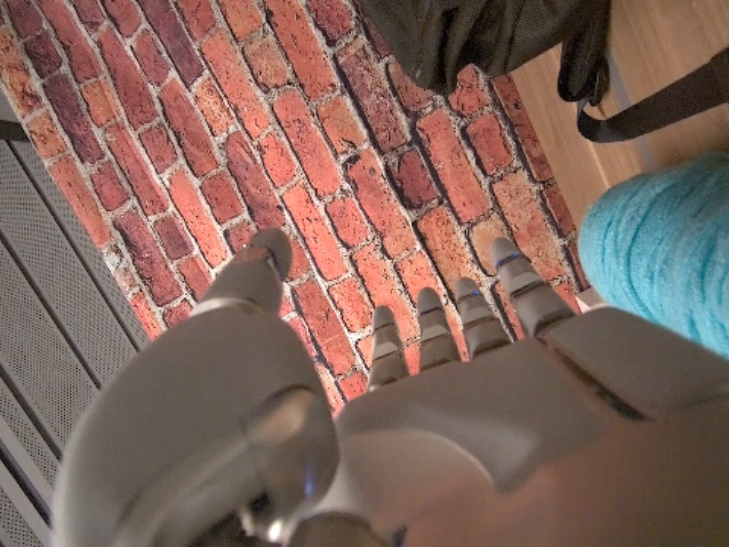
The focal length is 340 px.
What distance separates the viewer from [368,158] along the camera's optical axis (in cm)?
59.5

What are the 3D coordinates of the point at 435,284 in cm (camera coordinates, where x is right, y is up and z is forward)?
(12.9, -1.9, 59.9)

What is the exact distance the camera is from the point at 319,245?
65.1 cm

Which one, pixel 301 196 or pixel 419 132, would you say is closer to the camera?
pixel 419 132

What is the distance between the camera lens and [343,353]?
2.177 ft

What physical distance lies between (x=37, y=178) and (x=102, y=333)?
628 millimetres

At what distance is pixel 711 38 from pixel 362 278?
1.677 ft

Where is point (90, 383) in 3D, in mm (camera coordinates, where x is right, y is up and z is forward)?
(-948, -354, 1247)

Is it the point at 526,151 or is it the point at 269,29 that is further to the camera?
the point at 269,29

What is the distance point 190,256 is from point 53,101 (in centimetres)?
40.0

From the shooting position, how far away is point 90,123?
0.73 meters

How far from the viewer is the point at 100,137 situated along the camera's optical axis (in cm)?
72.8

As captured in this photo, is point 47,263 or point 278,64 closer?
point 278,64

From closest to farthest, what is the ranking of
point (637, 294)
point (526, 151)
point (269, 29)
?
point (637, 294)
point (526, 151)
point (269, 29)

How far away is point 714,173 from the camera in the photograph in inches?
6.82

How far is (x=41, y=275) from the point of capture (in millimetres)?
1283

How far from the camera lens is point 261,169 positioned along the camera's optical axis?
0.66 metres

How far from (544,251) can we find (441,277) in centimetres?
18.4

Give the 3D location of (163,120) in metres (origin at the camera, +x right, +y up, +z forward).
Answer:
(-0.391, 0.274, 0.701)

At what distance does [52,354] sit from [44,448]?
0.908ft

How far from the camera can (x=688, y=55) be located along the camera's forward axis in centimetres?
20.9

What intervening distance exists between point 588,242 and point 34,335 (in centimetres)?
157.1

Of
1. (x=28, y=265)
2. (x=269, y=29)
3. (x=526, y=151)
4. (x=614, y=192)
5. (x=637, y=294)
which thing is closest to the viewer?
(x=637, y=294)
